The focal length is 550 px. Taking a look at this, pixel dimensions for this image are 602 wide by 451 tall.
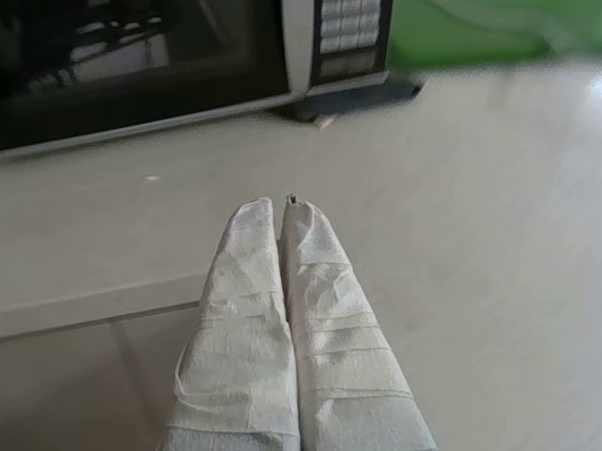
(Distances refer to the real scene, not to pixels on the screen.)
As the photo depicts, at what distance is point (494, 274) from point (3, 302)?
44.4cm

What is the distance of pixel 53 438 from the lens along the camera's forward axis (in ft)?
1.935

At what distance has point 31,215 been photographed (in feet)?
1.820

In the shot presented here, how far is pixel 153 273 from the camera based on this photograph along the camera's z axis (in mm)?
494

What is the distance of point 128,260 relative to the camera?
0.508 metres

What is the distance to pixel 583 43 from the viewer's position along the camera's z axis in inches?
31.08

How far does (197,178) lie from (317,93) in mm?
185

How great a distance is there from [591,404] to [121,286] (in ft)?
1.265

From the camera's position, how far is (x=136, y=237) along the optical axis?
0.530 m

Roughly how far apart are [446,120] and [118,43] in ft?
1.268

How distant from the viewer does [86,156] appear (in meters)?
0.634

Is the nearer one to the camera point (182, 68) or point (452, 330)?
point (452, 330)

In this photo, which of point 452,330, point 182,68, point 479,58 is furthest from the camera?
point 479,58

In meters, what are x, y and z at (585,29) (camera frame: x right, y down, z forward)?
(0.373, -0.260, 0.796)

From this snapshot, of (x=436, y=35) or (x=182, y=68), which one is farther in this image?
(x=436, y=35)

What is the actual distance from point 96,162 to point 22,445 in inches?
13.66

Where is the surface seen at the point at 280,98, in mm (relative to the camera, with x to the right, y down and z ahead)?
(-27, -151, 658)

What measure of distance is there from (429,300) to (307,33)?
31.1 centimetres

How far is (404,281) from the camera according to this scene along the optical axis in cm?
49.8

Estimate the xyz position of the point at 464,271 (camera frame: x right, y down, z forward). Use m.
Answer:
(0.142, 0.041, 0.510)

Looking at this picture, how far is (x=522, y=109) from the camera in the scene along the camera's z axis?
0.687m

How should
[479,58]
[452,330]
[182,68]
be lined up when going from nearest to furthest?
[452,330] < [182,68] < [479,58]
